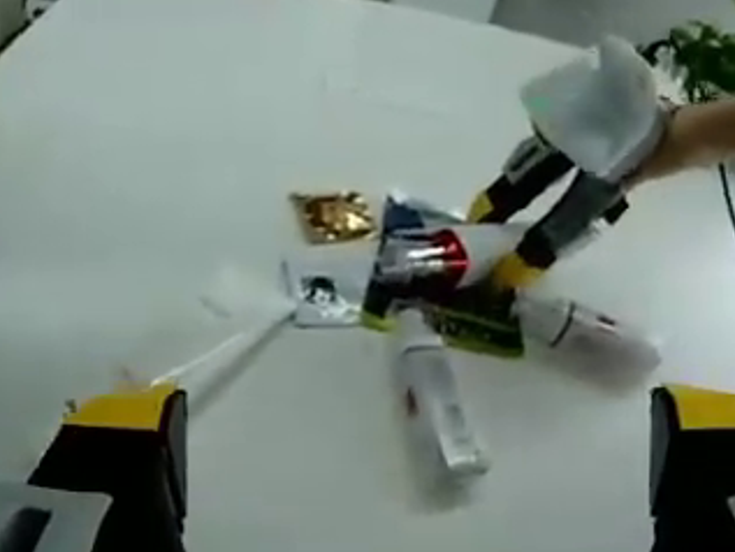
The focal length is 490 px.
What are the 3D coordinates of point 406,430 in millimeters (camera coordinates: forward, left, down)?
(278, -21, 91)

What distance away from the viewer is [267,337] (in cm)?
30.5

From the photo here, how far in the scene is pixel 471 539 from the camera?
23.2cm

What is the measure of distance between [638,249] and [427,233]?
279 millimetres

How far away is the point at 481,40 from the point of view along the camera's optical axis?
3.293 ft

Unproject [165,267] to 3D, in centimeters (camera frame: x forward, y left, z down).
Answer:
(32.2, 14.0, -0.1)

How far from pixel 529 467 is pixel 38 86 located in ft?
1.93

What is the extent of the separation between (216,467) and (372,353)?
0.12 metres

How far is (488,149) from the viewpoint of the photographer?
0.57 meters

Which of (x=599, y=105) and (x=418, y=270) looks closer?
(x=599, y=105)

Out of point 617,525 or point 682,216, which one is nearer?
point 617,525

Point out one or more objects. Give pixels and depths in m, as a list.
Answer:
- round white table [133,126]: 0.430 m
- red-banded bottle [423,260]: 0.335 m
- potted plant [724,56]: 0.748 m

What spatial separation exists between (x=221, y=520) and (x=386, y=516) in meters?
0.08

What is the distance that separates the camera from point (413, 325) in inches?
12.10

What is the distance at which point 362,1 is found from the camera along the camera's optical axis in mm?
1034

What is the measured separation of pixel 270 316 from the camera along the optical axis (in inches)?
12.47

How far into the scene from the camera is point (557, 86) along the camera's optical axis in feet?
0.82

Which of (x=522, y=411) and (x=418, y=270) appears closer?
(x=522, y=411)
